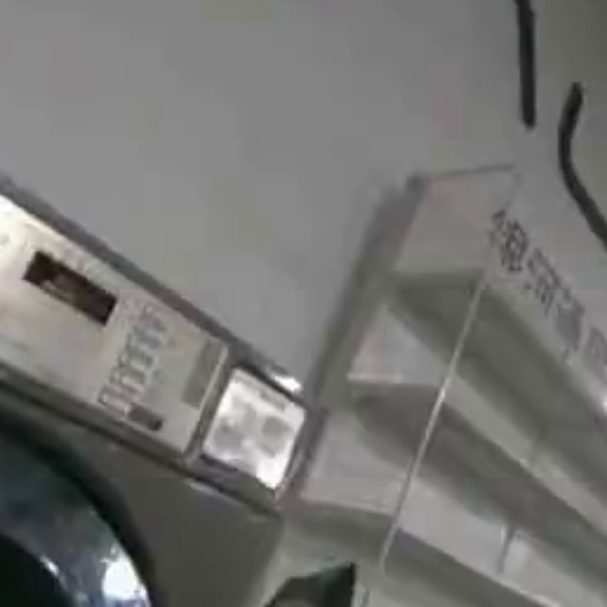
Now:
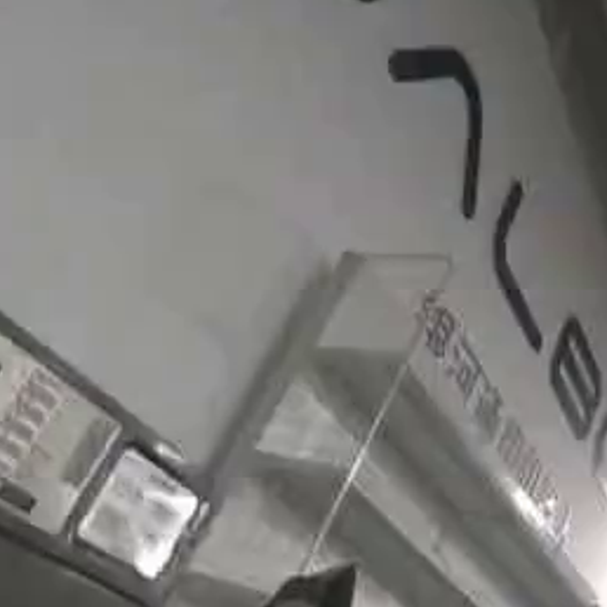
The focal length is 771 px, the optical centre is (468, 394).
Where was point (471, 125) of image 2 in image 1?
[523, 30]
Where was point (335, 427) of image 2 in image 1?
[422, 350]
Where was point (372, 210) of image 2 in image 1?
[434, 130]
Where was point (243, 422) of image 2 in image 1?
[335, 353]
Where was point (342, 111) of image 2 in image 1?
[392, 32]
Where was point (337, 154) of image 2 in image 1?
[392, 76]
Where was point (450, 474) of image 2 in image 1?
[540, 385]
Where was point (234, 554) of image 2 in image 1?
[341, 479]
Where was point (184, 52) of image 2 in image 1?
out of view
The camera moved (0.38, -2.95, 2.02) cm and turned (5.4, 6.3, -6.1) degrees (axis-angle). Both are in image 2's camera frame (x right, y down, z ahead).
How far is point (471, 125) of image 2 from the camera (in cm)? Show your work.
Match in image 1: (523, 30)
Lens distortion: small
Without the rotation = (523, 30) rotated by (-5.4, -6.3, 6.1) degrees = (471, 120)
Disparity in y = 120 - 125 = -5 px, too small to triangulate
Depth by eye ≈ 196.1 cm
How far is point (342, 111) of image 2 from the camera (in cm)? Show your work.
Match in image 1: (392, 32)
Lens distortion: small
Without the rotation = (392, 32) rotated by (-5.4, -6.3, 6.1) degrees = (344, 103)
Disparity in y = 103 - 111 = -8 px, too small to triangulate
Depth by eye ≈ 159.9 cm
